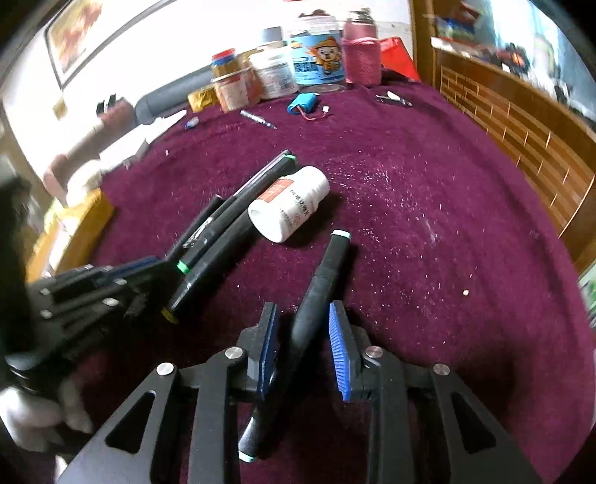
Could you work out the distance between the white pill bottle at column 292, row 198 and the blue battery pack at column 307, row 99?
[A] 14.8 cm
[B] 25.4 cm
B
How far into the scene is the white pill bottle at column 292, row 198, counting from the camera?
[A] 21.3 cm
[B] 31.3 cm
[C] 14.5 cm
C
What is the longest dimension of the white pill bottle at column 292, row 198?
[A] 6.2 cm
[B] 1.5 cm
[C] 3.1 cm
A
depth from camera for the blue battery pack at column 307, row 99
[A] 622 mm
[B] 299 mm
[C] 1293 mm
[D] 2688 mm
B
